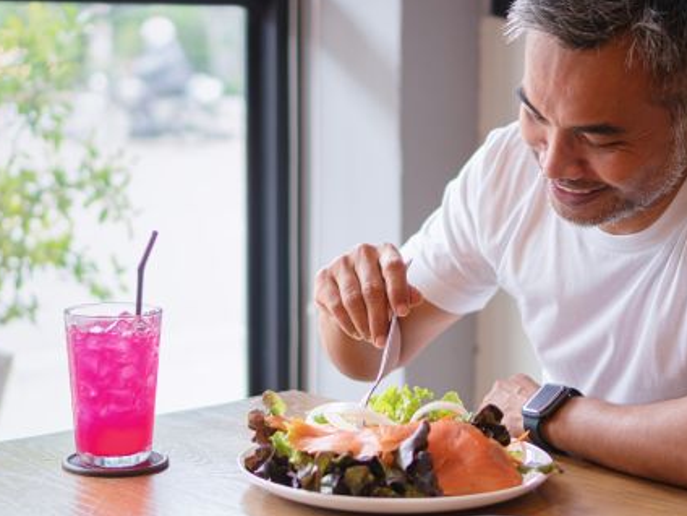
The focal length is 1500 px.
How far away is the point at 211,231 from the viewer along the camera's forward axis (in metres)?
3.39

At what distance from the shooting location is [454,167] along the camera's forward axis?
10.6 ft

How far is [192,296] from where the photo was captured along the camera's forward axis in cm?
338

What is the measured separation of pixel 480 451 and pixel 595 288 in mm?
536

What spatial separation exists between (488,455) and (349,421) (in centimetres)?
19

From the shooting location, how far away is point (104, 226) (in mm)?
3221

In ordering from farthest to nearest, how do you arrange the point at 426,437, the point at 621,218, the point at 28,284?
the point at 28,284 > the point at 621,218 > the point at 426,437

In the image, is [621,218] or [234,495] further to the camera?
[621,218]

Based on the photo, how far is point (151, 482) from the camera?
171 centimetres

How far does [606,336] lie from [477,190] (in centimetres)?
31

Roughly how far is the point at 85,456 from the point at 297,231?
1.64m

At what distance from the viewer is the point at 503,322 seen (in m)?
3.19

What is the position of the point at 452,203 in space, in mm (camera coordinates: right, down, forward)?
(165, -82, 2251)

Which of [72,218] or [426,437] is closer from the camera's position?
[426,437]

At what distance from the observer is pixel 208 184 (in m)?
3.37

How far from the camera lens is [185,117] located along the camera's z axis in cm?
332

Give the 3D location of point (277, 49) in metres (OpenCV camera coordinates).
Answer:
(-0.15, -0.46, 3.32)

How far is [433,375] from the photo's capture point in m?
3.21

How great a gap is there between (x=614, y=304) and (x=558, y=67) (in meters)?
0.38

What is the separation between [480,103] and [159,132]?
0.71 m

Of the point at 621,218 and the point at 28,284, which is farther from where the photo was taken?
the point at 28,284

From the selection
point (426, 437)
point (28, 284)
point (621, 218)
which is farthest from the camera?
point (28, 284)

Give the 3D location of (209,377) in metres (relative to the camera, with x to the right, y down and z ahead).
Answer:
(-0.31, 0.27, 3.43)
